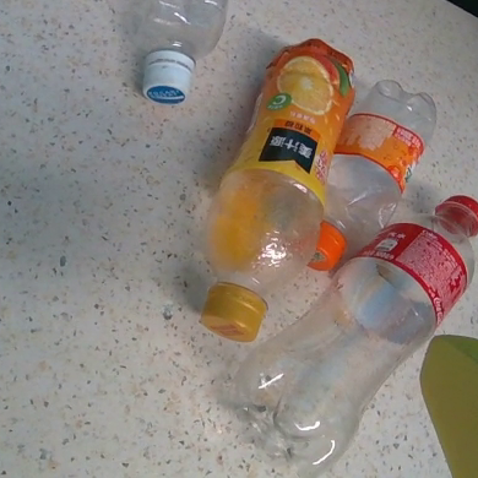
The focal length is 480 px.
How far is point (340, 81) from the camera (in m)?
0.31
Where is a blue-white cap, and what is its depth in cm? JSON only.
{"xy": [168, 75], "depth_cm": 28.7}
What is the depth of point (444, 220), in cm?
31.8
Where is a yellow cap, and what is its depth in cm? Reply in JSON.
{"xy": [235, 311], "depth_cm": 23.2}
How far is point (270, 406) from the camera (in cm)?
22.3
